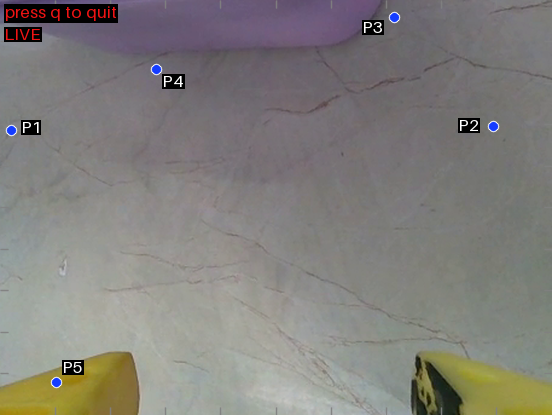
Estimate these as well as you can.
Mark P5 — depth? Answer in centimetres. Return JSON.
{"result_cm": 7.6}
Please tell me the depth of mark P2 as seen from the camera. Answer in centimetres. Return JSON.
{"result_cm": 13.9}
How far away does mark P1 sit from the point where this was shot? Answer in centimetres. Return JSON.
{"result_cm": 26.5}
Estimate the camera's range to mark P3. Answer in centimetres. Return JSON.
{"result_cm": 15.4}
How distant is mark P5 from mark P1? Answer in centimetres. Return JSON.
{"result_cm": 23.2}
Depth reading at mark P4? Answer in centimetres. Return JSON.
{"result_cm": 20.7}
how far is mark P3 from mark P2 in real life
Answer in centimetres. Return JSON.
{"result_cm": 4.8}
